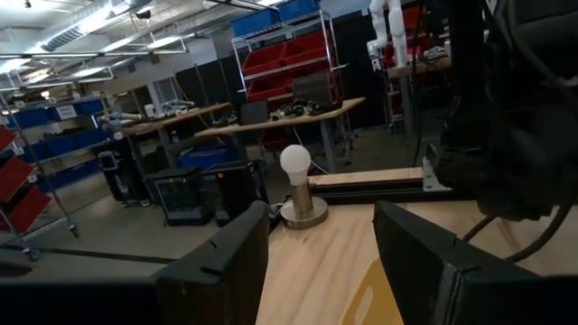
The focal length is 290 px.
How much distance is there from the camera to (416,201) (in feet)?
1.818

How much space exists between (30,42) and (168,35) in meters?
2.149

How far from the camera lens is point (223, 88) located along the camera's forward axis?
4.380 metres

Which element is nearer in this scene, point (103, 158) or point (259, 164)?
point (259, 164)

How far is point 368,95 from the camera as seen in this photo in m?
3.507

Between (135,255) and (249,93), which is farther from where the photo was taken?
(249,93)

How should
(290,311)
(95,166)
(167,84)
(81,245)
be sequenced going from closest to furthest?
(290,311), (81,245), (95,166), (167,84)

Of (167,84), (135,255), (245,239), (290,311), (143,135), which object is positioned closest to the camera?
(245,239)

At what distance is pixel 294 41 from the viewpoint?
3.352 m

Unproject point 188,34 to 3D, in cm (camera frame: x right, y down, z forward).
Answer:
(-163.8, -208.4, 464.7)

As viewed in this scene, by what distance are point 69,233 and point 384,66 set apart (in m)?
3.772

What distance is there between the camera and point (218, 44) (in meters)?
4.668

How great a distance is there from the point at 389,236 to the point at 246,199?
2418 mm

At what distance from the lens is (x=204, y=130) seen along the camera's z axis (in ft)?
11.946

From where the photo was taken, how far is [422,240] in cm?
7.2

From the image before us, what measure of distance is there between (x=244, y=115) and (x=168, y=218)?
50.63 inches

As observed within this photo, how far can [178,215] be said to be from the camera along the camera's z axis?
2861 millimetres

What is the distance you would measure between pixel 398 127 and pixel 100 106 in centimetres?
431.7

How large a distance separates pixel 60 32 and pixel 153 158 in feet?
9.508

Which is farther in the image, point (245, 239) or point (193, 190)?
point (193, 190)

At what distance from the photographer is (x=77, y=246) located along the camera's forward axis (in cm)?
289.9

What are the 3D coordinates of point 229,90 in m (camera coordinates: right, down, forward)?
(-0.909, -1.109, 4.358)

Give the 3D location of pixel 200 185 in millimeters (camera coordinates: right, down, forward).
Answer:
(-826, 188, 2689)
